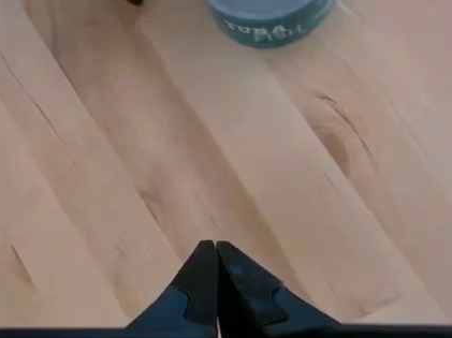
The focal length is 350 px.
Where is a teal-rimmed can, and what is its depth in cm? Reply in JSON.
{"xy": [264, 24], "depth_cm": 14.0}
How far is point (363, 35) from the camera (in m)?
0.156
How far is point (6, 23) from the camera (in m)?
0.214
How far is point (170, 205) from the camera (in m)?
0.188
